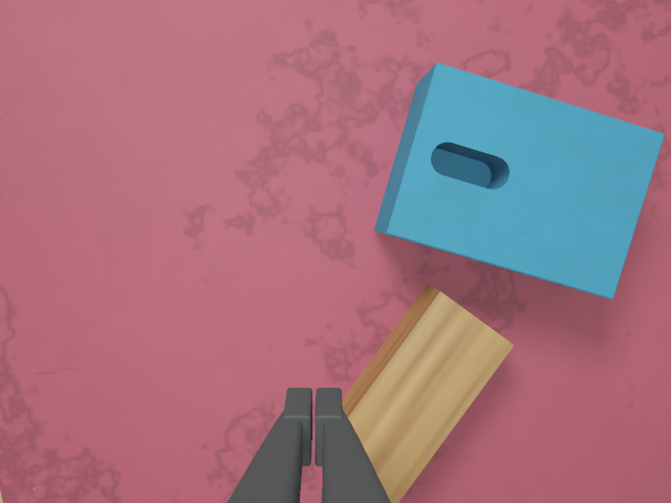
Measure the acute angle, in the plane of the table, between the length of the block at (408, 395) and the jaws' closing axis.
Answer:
54 degrees.
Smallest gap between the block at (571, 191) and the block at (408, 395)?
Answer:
1.3 centimetres.
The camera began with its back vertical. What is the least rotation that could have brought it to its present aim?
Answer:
85 degrees.
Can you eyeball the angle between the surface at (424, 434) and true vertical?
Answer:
90 degrees.
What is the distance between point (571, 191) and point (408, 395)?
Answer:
8.5 centimetres.
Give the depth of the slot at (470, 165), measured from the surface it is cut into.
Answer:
1.8 centimetres.
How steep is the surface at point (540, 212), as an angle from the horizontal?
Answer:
0 degrees.
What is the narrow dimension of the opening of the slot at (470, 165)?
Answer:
1.0 centimetres.
